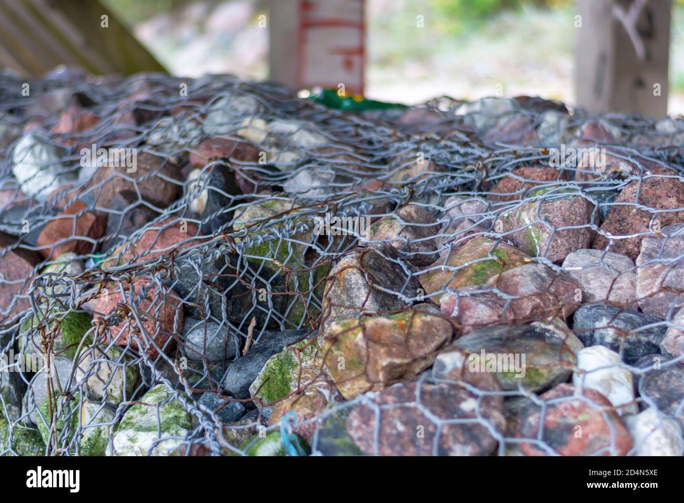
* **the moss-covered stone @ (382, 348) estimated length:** 6 in
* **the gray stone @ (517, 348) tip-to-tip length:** 6 in
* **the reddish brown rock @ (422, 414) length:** 7 in
